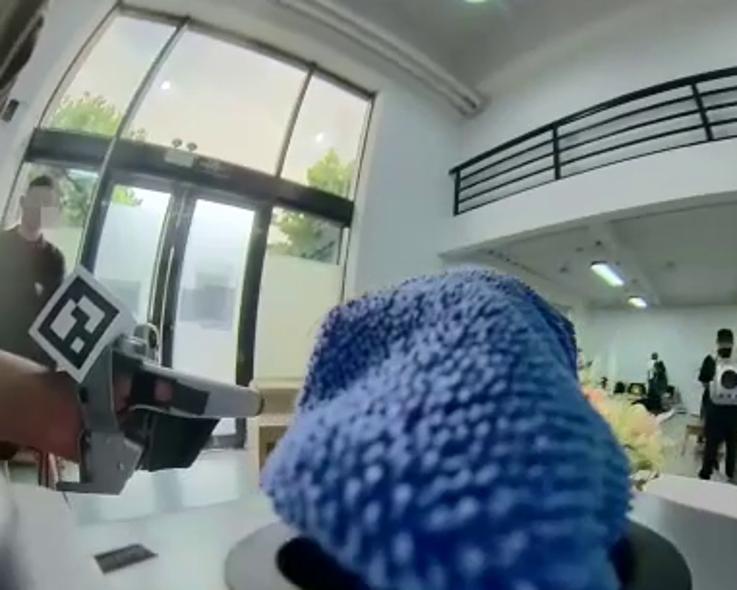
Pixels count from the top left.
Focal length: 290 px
The spot at pixel (625, 120) is how far from the camera?
A: 29.0 feet
B: 6.3 feet
C: 13.5 feet
D: 2.9 feet
B: 6.3 feet
How far back from the lens is the spot at pixel (641, 155)?
A: 5.7 feet
B: 10.9 feet
A: 5.7 feet
How far does the spot at pixel (412, 271) lie from the point of view of this shot?
A: 6.3 feet
B: 11.7 feet
C: 3.4 feet
B: 11.7 feet
